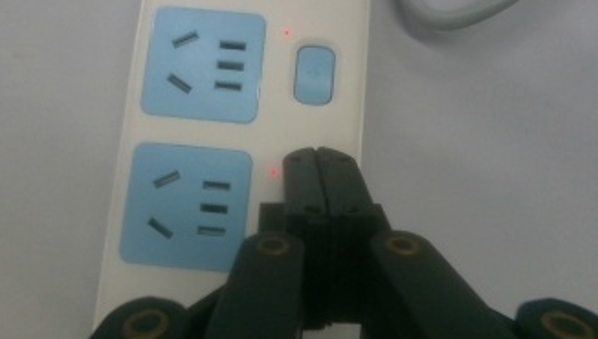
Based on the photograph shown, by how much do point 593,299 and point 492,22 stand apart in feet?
0.350

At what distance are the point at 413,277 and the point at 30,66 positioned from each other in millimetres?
151

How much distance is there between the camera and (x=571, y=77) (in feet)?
0.507

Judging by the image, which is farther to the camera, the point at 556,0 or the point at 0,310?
the point at 556,0

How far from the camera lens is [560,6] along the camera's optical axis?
0.157m

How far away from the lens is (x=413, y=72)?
5.92 inches

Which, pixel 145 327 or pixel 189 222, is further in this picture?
pixel 189 222

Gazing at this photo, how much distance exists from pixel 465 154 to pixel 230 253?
9.3 centimetres

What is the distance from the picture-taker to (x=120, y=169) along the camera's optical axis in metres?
0.111

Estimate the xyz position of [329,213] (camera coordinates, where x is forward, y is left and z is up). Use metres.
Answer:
(0.077, -0.006, -0.008)

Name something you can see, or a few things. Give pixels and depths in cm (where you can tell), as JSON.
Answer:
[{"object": "strip", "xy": [206, 68], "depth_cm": 11.6}, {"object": "grey cable", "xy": [483, 11]}]

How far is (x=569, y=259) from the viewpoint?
0.147 metres

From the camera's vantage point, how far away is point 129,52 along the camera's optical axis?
0.144 metres

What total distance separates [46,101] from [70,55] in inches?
0.76

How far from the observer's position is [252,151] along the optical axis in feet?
0.375

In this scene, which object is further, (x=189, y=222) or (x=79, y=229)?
(x=79, y=229)

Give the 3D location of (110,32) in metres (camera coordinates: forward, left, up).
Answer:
(0.145, 0.071, 0.052)

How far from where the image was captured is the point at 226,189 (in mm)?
113
